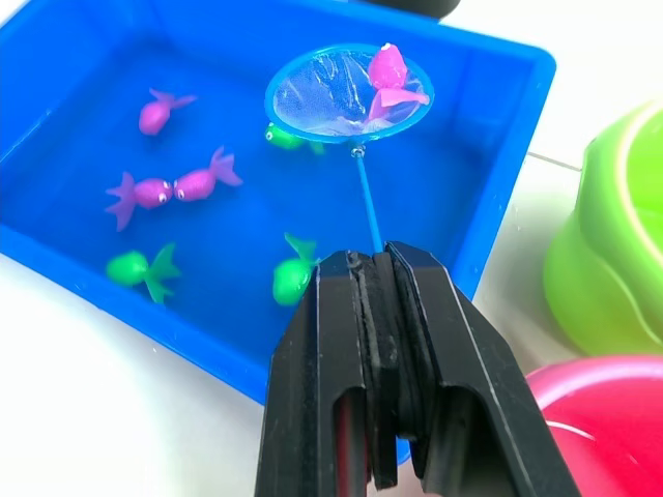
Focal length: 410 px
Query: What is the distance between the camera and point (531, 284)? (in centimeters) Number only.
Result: 21.4
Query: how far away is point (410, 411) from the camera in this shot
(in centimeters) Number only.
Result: 6.1
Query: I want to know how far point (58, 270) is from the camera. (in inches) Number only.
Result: 6.9
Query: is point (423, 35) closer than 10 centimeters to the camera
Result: no
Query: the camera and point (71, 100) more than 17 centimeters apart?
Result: yes
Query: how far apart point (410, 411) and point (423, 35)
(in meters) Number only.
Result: 0.207
